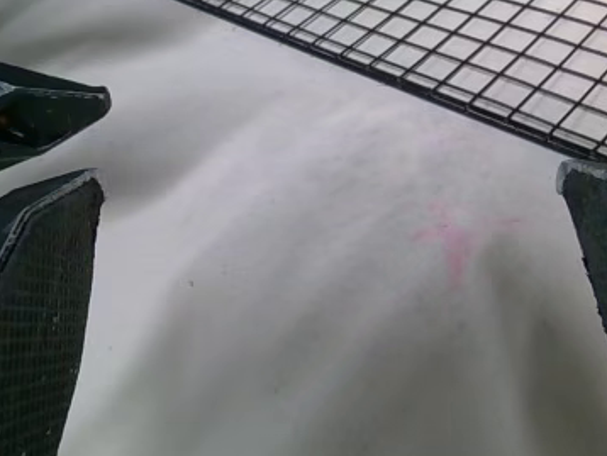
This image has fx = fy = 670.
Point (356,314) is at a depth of 154 mm.
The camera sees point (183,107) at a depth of 217 mm.
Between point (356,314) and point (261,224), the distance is 39 mm.
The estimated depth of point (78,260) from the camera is 92 mm.
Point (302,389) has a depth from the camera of 144 mm.
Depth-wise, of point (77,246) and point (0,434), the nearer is point (0,434).
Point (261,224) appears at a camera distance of 178 mm.
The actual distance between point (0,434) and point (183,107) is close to 162 mm.
